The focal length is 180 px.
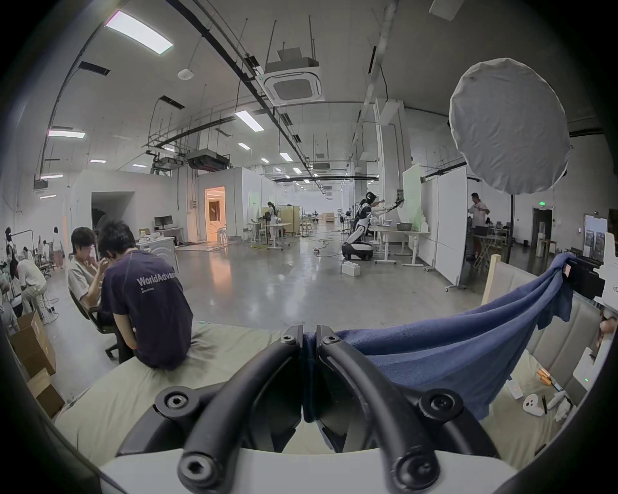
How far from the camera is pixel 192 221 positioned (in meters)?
6.383

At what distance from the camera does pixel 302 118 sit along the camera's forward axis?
5733 millimetres

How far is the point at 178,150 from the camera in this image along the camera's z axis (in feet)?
17.003

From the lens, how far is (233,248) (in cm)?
561.8

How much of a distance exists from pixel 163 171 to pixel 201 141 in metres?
2.078

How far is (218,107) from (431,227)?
6.305m

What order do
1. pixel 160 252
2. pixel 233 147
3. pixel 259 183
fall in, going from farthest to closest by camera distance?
pixel 259 183, pixel 233 147, pixel 160 252

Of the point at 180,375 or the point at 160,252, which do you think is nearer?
the point at 180,375

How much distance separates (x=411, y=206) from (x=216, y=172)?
697.6 centimetres

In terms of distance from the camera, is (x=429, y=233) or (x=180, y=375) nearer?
(x=180, y=375)

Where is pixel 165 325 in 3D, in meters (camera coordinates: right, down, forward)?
(-0.576, 0.310, 0.544)

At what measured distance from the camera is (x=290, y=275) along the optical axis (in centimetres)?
326.7

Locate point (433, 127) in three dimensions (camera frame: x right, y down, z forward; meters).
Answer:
(4.658, -4.543, 4.871)

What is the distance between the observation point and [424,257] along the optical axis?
11.324 feet

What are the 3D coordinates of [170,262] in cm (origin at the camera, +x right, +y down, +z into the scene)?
(-188.2, 19.4, 202.4)

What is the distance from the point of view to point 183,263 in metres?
3.959

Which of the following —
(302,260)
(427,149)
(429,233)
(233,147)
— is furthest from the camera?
(233,147)

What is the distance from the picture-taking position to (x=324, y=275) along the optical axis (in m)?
3.180

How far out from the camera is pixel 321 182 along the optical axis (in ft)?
22.835

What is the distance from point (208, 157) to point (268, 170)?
282.1cm

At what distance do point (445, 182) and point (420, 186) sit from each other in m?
0.812

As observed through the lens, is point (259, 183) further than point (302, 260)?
Yes

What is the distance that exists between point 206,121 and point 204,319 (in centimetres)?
601.4
